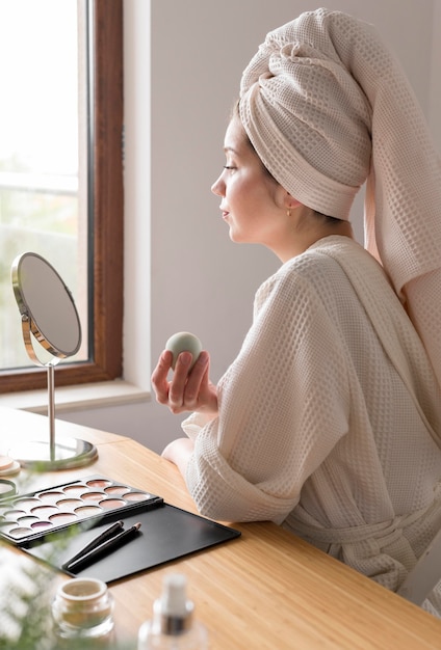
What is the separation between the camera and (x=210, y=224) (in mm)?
2500

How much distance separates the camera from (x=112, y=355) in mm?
2584

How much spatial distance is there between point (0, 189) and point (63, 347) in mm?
1027

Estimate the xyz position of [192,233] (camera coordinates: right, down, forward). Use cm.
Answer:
(-8, -28, 247)

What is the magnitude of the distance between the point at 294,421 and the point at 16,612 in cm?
67

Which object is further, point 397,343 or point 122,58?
point 122,58

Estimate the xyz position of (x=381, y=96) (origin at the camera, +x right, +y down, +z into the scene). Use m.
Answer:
(0.25, -0.35, 1.25)

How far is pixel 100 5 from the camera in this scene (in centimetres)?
241

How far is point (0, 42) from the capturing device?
7.68ft

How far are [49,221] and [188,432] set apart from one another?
124 centimetres

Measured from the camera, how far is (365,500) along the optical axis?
46.8 inches

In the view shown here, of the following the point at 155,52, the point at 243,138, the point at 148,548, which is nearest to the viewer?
the point at 148,548

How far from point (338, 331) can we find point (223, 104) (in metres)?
1.49

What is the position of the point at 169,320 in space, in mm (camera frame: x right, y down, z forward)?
(-156, -14, 2475)

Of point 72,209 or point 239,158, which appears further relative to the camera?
point 72,209

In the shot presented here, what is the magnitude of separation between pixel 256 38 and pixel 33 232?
905mm

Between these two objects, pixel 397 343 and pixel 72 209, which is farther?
pixel 72 209

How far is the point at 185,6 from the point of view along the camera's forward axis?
2361 millimetres

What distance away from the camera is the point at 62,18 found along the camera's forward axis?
243cm

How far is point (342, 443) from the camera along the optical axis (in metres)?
1.18

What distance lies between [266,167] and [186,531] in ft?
2.00

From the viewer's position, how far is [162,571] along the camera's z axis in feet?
3.36

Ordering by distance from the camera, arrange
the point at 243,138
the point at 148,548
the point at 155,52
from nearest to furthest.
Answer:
the point at 148,548 → the point at 243,138 → the point at 155,52
